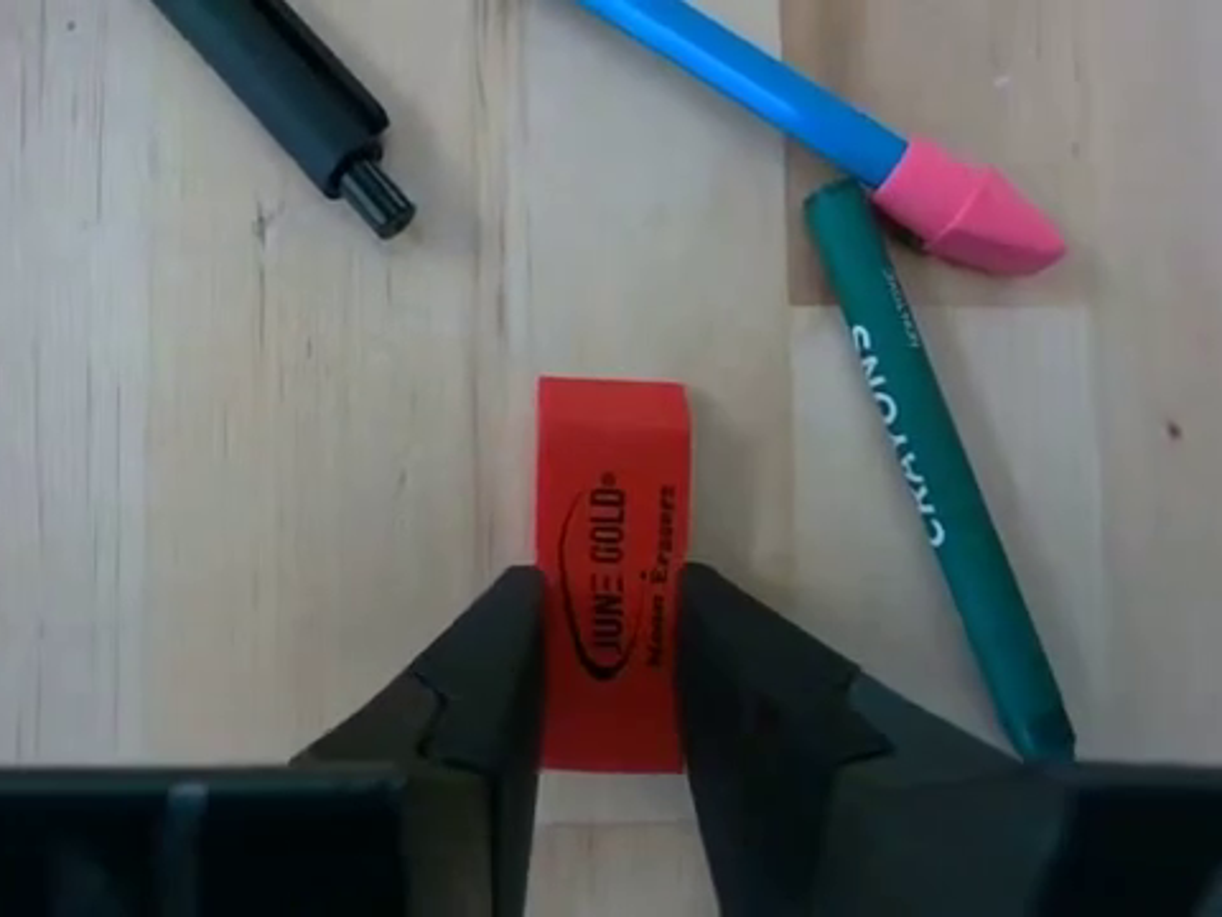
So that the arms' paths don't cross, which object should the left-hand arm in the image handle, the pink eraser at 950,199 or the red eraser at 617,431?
The red eraser.

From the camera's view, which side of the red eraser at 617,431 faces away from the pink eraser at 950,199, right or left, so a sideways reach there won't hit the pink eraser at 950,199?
Left.

